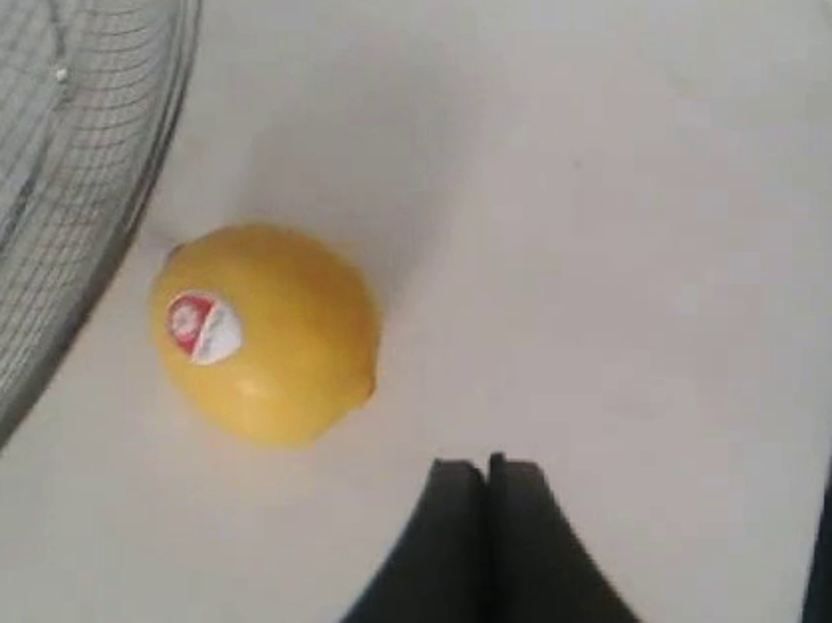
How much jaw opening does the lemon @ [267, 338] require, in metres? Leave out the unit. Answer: 0.059
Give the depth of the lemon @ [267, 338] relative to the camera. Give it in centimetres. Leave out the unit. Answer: 24.4
